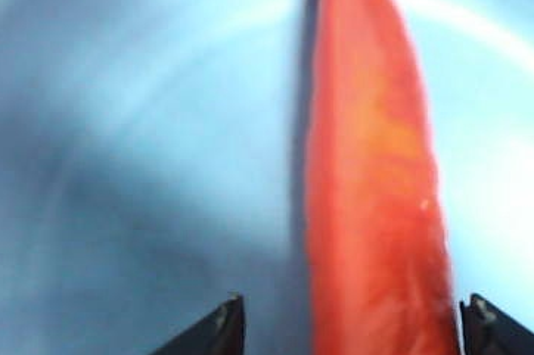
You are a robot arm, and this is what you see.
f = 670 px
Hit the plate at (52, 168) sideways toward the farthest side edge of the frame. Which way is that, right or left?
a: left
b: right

b

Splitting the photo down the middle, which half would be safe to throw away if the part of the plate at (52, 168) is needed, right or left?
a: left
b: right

b

